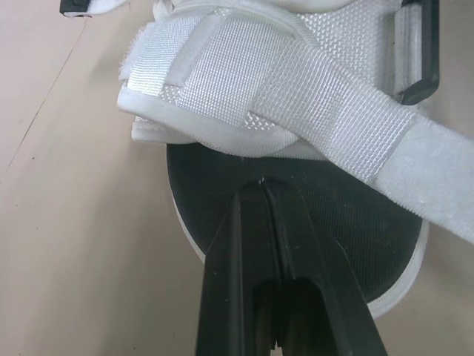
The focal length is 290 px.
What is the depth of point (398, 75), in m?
0.09
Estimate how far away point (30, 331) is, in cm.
12.3
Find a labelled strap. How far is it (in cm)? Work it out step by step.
Location: (413, 159)
Opposite edges: (359, 178), (402, 106)
Size in pixels = √((402 − 359)² + (178 − 106)²) = 84 px
Physical size ≈ 2.2 cm
Distance from the camera = focal length × physical size / size in pixels = 290 × 2.2 / 84 = 7.6 cm
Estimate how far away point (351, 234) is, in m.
0.09
